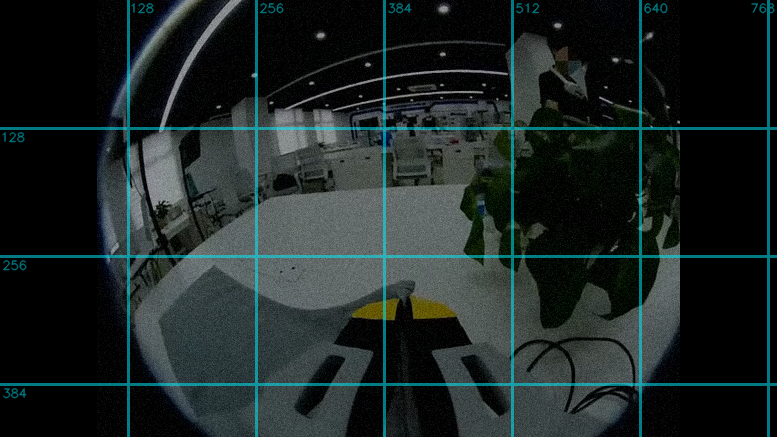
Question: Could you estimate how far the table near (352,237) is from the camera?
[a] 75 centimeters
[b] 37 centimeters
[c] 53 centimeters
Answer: [c]

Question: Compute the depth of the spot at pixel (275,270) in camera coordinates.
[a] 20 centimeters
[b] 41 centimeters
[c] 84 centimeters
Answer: [b]

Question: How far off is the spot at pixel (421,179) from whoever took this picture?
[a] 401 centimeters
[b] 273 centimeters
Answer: [b]

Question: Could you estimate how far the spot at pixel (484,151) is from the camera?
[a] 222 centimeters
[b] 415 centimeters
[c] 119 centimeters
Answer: [a]

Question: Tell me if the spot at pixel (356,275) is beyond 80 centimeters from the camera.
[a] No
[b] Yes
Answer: [a]

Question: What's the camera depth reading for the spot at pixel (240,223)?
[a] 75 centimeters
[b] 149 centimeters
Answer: [a]

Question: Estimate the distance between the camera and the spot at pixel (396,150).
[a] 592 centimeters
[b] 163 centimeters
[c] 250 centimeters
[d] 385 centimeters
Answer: [c]

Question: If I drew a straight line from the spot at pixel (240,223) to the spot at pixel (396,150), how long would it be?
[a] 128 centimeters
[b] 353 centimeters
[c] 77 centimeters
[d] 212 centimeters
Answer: [d]

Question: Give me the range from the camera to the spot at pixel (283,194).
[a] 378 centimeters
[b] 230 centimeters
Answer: [b]

